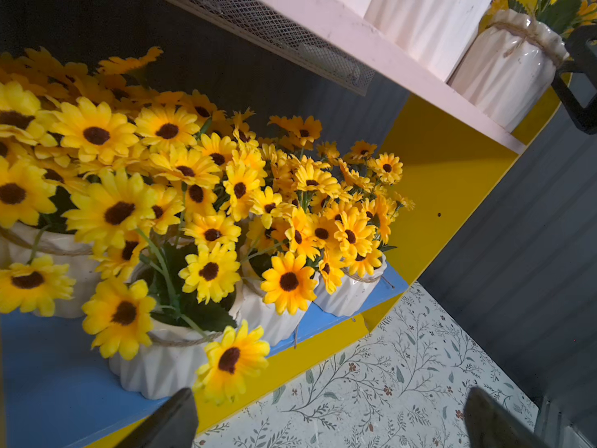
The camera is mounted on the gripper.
in-plane offset from the tool axis to the blue board located at [69, 404] ... left by 179mm and down by 88mm
fingertip proximity the sunflower pot located at [504, 74] or the twine located at [23, 242] ... the twine
camera-to-blue board located at [69, 404] distance ... 188mm
